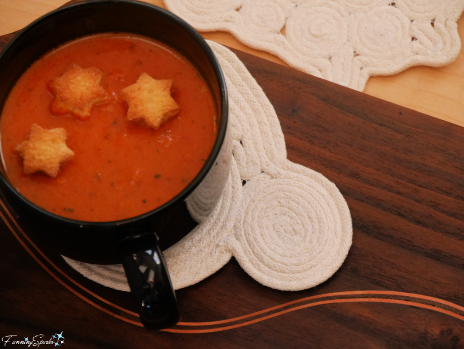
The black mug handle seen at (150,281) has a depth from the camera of 30.3 cm.
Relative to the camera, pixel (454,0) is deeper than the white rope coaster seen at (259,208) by 9.0 cm.
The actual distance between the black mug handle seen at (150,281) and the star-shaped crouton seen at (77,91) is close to 11.0 cm.
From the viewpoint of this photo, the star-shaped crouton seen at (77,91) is 33.7 cm away.
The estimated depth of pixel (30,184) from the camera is 33.4 cm.
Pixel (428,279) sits 37.8 cm from the camera.
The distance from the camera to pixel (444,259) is 38.2 cm.
